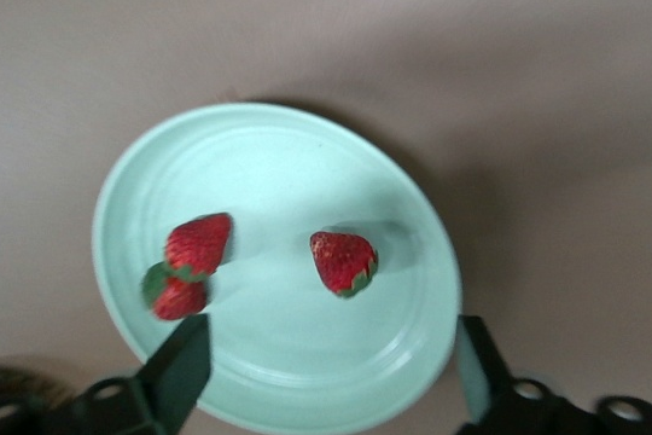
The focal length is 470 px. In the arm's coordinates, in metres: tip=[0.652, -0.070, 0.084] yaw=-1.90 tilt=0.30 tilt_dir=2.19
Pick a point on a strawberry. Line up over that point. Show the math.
Strawberry: pixel (345, 259)
Spot straight below the gripper: (373, 221)
Gap right in the picture ≈ -0.010 m
Gap up in the picture ≈ -0.010 m
Picture right, in the arm's axes = (cos(yaw), sin(yaw)) = (cos(-1.90), sin(-1.90)) = (-0.323, -0.946)
Picture up, in the arm's axes = (-sin(yaw), cos(yaw)) = (0.946, -0.323)
Move = gap right × picture right + gap up × picture up = -0.010 × (-0.323, -0.946) + (-0.010) × (0.946, -0.323) = (-0.006, 0.013) m
Goal = tip + move = (0.652, -0.070) + (-0.006, 0.013) = (0.646, -0.057) m
Distance to move = √((-0.006)² + 0.013²) = 0.014 m
Lined up before the move (within 0.02 m)? 0.014 < 0.02, so yes
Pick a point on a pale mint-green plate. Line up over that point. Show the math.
Pale mint-green plate: pixel (310, 361)
Spot straight below the gripper: (373, 221)
Gap right in the picture ≈ -0.038 m
Gap up in the picture ≈ -0.093 m
Picture right, in the arm's axes = (cos(yaw), sin(yaw)) = (cos(-1.90), sin(-1.90)) = (-0.323, -0.946)
Picture up, in the arm's axes = (-sin(yaw), cos(yaw)) = (0.946, -0.323)
Move = gap right × picture right + gap up × picture up = -0.038 × (-0.323, -0.946) + (-0.093) × (0.946, -0.323) = (-0.076, 0.066) m
Goal = tip + move = (0.652, -0.070) + (-0.076, 0.066) = (0.576, -0.004) m
Distance to move = √((-0.076)² + 0.066²) = 0.101 m
Lined up before the move (within 0.02 m)? 0.101 ≥ 0.02, so no
